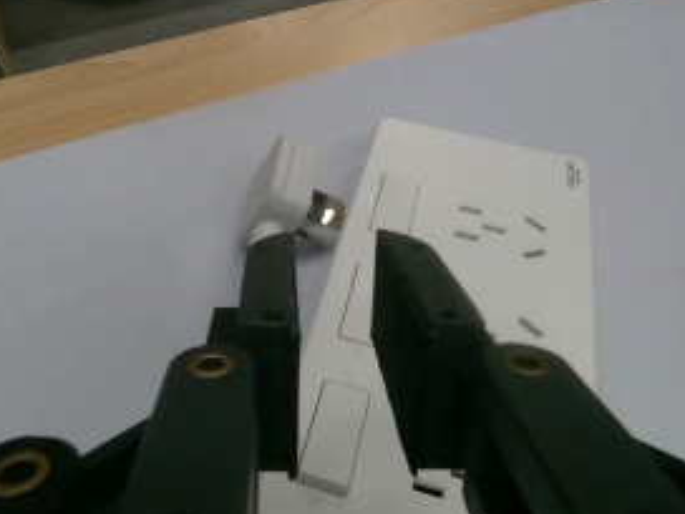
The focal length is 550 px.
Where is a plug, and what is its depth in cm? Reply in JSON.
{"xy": [290, 207], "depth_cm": 19.3}
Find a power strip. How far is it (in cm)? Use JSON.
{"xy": [479, 195], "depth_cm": 20.4}
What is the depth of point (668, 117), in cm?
26.9
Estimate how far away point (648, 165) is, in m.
0.249
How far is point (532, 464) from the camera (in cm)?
5.6
